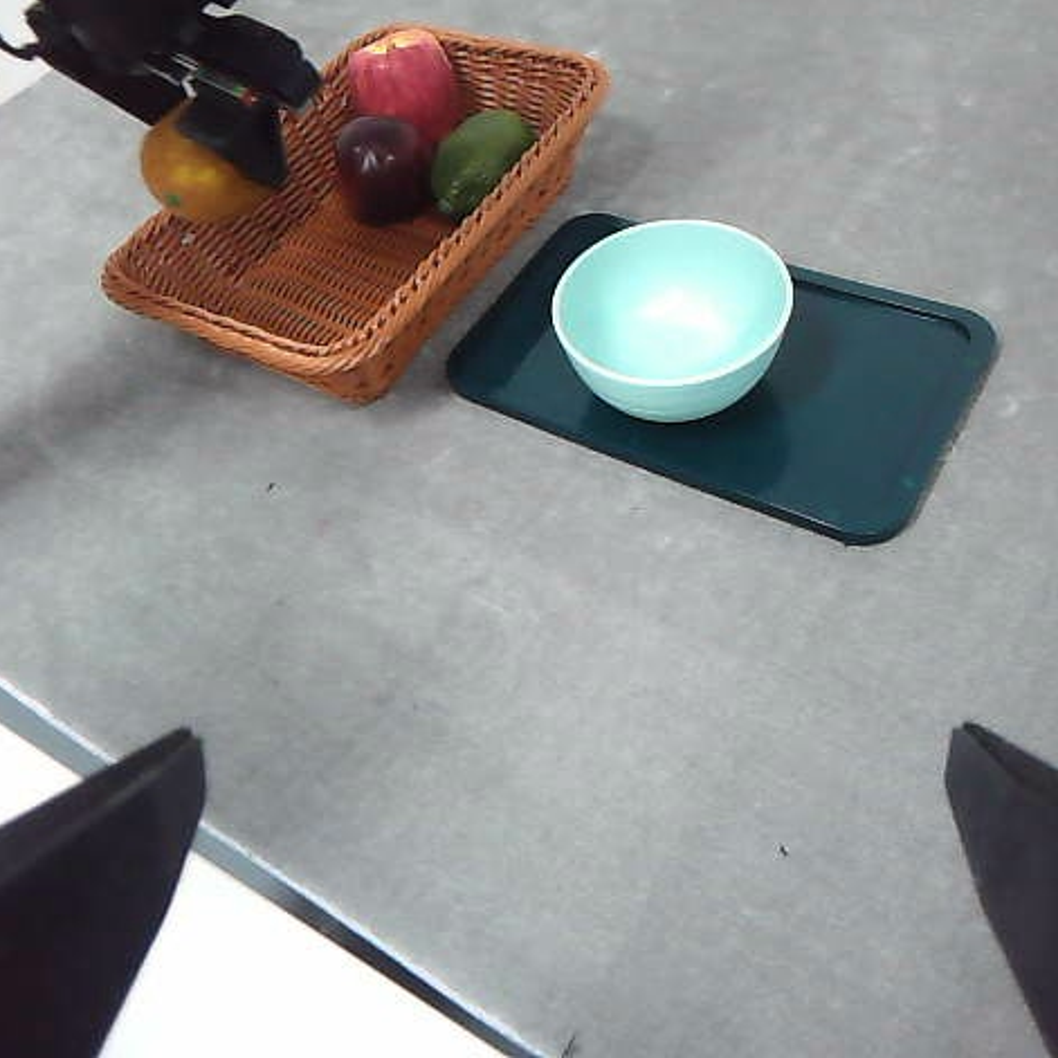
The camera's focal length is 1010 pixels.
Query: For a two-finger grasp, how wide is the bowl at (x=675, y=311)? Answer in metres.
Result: My estimate is 0.116m.
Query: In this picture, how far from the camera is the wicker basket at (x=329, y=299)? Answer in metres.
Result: The depth is 0.618m.
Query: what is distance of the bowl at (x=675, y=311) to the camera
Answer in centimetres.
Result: The bowl at (x=675, y=311) sits about 55.9cm away.
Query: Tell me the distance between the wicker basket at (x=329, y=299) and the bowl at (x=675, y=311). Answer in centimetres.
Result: 21.4cm
